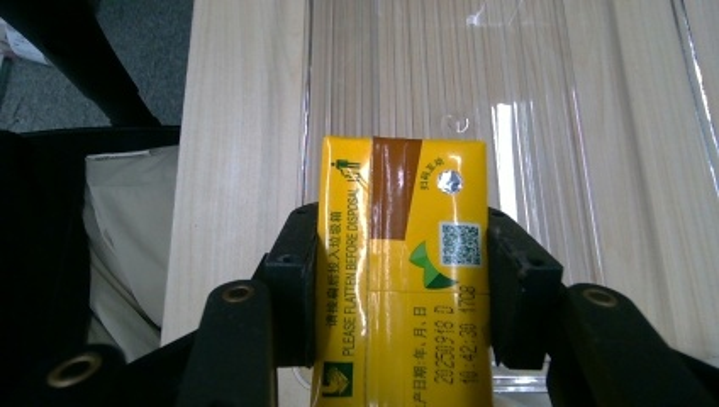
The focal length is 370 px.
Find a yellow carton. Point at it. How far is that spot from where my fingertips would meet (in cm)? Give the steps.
Where the fingertips would meet: at (388, 231), depth ~ 11.2 cm
Yellow carton: at (402, 284), depth ~ 6.8 cm
Forward = object depth - fingertip depth = 6.8 - 11.2 = -4.4 cm
Right of the fingertips ~ -0.1 cm
Down from the fingertips ~ 0.7 cm
Straight-line distance = sqrt(forward**2 + right**2 + down**2) = sqrt((-4.4)**2 + (-0.1)**2 + 0.7**2) = 4.5 cm
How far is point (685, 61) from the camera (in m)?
0.228
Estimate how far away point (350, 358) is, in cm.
6.7
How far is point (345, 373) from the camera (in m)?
0.066
